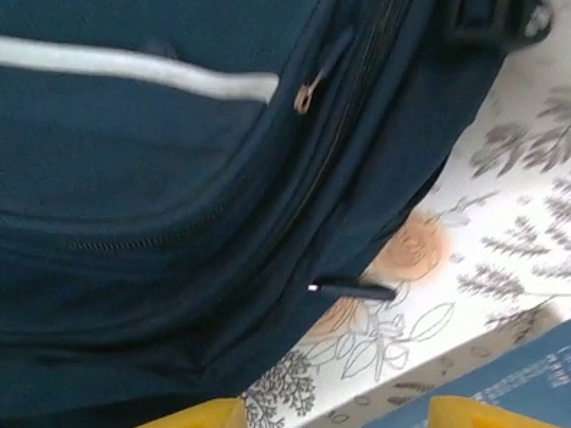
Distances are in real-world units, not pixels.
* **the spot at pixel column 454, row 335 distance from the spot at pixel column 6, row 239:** 15.5 centimeters
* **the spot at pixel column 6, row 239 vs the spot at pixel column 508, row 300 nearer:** the spot at pixel column 6, row 239
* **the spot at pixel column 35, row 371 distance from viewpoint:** 15.7 centimeters
